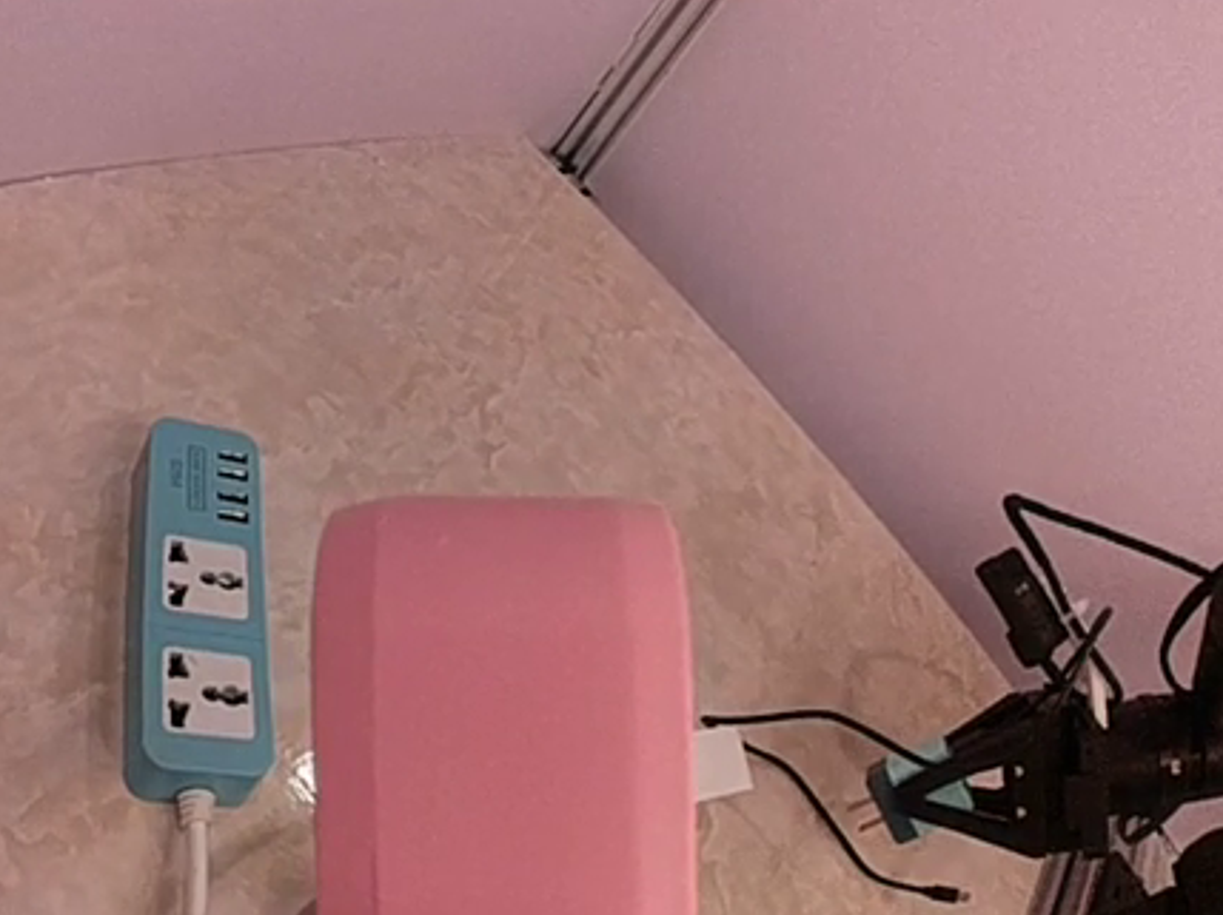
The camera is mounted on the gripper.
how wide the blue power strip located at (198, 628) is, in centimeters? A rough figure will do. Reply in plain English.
Looks like 5 cm.
